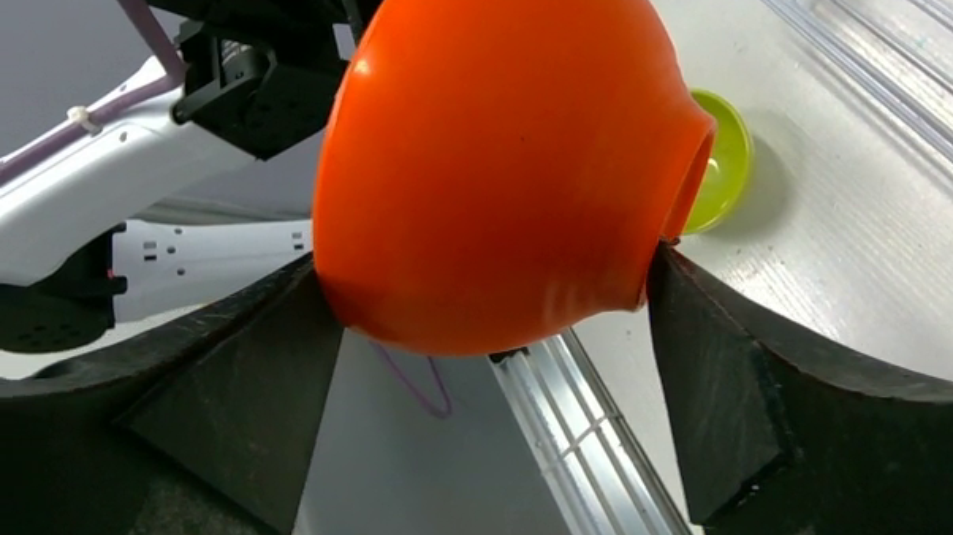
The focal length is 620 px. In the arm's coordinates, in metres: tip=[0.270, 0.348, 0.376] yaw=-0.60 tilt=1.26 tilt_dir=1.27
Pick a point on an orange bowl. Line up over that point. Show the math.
Orange bowl: at (518, 141)
Where the gripper would land: (883, 316)
Offset right in the picture ≈ 0.034 m (measured parallel to the ground, though from here the point appears left of the landing spot)
Offset up in the picture ≈ 0.014 m
Picture right, in the arm's axes = (cos(yaw), sin(yaw)) = (cos(-0.60), sin(-0.60)) = (0.825, -0.565)
Picture up, in the arm's axes = (-sin(yaw), cos(yaw)) = (0.565, 0.825)
Move = offset right × picture right + offset up × picture up = 0.034 × (0.825, -0.565) + 0.014 × (0.565, 0.825) = (0.036, -0.008) m
New position = tip + move = (0.270, 0.348) + (0.036, -0.008) = (0.306, 0.340) m
Distance to move = √(0.036² + (-0.008)²) = 0.037 m
Lined up to begin with (within 0.02 m)? 0.037 ≥ 0.02, so no
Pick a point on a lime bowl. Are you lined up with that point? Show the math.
Lime bowl: at (730, 165)
Where the gripper would land: (883, 316)
Offset right in the picture ≈ -0.082 m
Offset up in the picture ≈ 0.113 m
Picture right, in the arm's axes = (cos(yaw), sin(yaw)) = (cos(-0.60), sin(-0.60)) = (0.825, -0.565)
Picture up, in the arm's axes = (-sin(yaw), cos(yaw)) = (0.565, 0.825)
Move = offset right × picture right + offset up × picture up = -0.082 × (0.825, -0.565) + 0.113 × (0.565, 0.825) = (-0.004, 0.140) m
New position = tip + move = (0.270, 0.348) + (-0.004, 0.140) = (0.266, 0.488) m
Distance to move = √((-0.004)² + 0.140²) = 0.140 m
Lined up (within 0.02 m)? 0.140 ≥ 0.02, so no
